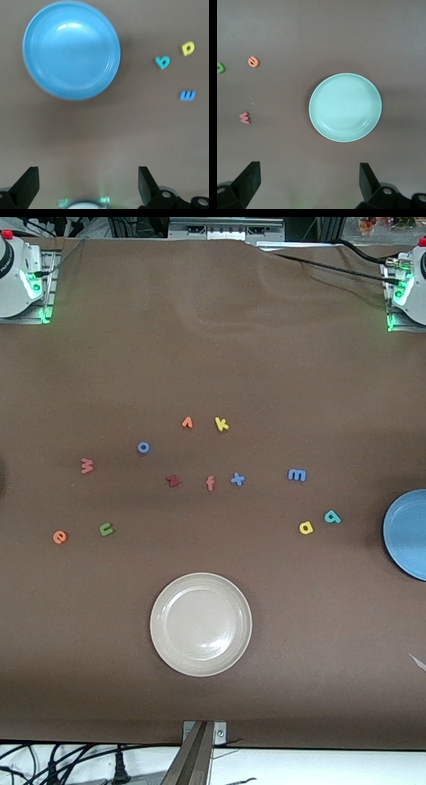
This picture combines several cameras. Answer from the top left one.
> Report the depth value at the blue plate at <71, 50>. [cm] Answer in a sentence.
The blue plate at <71, 50> is at a depth of 35.9 centimetres.
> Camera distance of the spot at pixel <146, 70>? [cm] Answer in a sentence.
The spot at pixel <146, 70> has a depth from the camera of 39.9 centimetres.
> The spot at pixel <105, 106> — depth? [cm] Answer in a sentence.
The distance from the camera to the spot at pixel <105, 106> comes out to 43.4 centimetres.
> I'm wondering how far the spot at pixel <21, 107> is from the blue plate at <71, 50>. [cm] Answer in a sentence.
Between the blue plate at <71, 50> and the spot at pixel <21, 107>, the distance is 19.4 centimetres.
